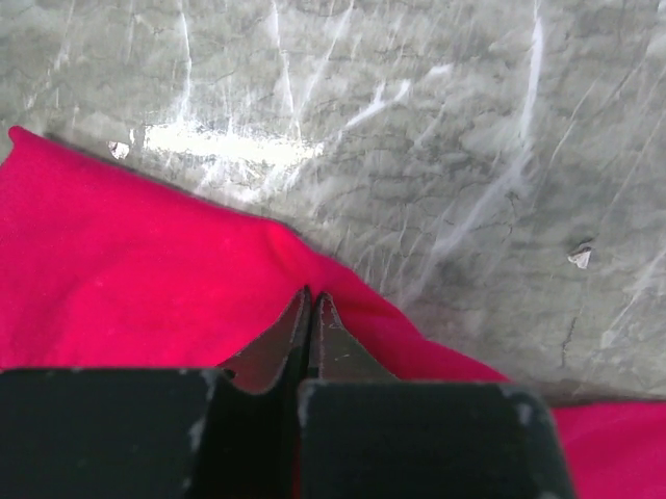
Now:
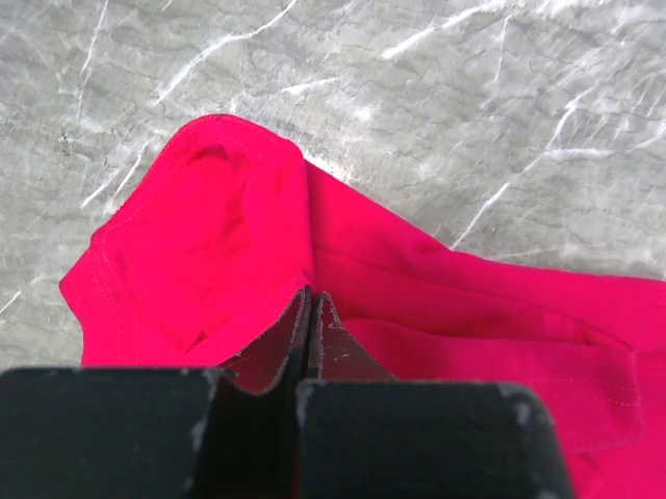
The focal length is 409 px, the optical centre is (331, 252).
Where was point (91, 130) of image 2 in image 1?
out of view
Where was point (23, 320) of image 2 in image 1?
out of view
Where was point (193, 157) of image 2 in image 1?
out of view
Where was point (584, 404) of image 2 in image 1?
out of view
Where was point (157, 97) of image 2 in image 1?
out of view
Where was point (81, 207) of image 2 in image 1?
out of view
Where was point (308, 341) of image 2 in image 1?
on the gripper
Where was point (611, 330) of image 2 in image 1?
out of view
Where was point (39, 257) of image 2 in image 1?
out of view
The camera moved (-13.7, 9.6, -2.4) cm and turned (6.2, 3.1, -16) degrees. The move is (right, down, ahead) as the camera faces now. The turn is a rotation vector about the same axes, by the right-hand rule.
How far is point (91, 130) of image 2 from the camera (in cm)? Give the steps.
In image 1: out of view, so can't triangulate
Estimated depth ~ 17.9 cm
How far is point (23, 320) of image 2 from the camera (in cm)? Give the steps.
In image 1: out of view, so can't triangulate
Estimated depth ~ 18.5 cm
